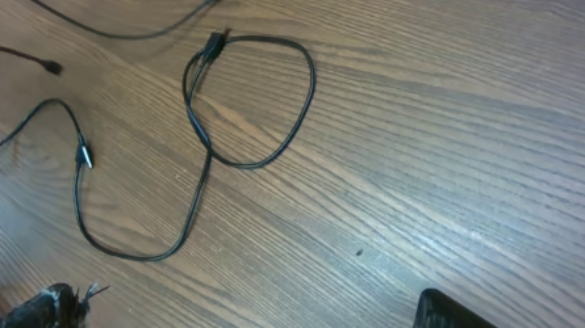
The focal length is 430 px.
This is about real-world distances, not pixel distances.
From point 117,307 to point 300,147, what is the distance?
268mm

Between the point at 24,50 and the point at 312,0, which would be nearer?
the point at 312,0

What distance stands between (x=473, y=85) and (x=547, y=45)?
0.067 m

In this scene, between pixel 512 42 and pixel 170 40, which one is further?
pixel 170 40

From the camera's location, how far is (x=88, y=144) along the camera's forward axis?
524 mm

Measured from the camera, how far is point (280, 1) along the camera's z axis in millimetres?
479

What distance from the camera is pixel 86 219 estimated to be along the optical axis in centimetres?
49.9

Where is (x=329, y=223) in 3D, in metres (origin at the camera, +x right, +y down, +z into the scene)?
(0.033, 0.056, 0.407)

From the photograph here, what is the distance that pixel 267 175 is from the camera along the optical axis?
1.435 ft

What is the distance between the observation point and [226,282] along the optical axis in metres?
0.426

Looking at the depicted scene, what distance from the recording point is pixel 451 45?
0.408 m

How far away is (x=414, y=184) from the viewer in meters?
0.391

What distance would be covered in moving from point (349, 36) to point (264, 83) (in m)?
0.100

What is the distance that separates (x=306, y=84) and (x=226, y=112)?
3.72 inches

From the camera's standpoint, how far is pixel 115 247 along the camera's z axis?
0.477 m

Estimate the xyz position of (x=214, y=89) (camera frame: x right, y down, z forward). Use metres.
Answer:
(-0.089, -0.085, 0.481)

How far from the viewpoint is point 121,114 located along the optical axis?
0.517m

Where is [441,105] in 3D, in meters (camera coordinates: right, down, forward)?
(0.134, -0.053, 0.399)

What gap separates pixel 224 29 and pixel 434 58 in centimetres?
23.7

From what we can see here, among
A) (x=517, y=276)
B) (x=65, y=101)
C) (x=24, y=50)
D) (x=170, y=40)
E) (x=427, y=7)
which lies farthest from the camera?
(x=24, y=50)

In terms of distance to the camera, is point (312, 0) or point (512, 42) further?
point (312, 0)

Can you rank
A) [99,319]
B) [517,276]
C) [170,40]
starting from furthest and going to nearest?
1. [170,40]
2. [99,319]
3. [517,276]

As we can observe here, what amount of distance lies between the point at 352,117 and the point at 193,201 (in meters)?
0.189
